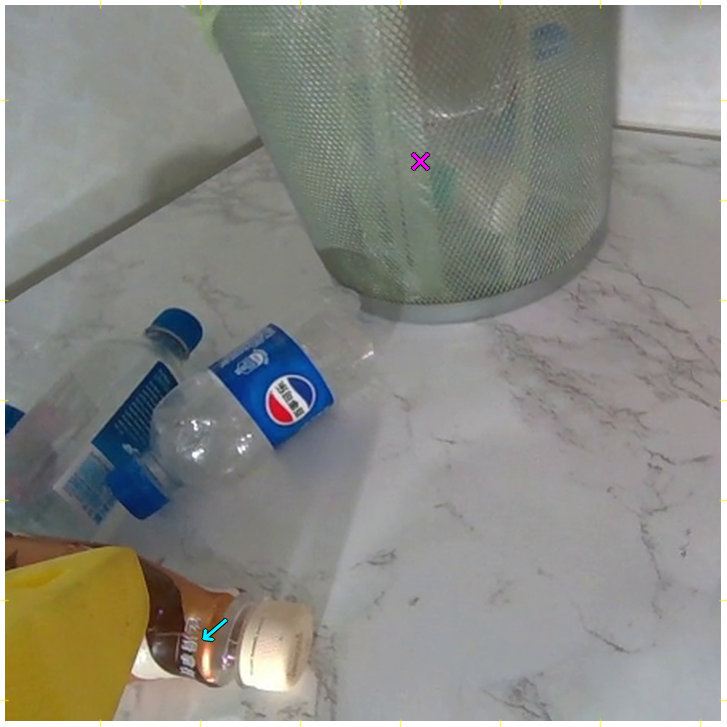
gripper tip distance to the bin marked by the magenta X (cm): 26.6
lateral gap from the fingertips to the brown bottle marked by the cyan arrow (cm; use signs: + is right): -9.5
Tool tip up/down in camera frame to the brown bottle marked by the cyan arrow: down
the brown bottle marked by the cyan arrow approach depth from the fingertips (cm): 9.8
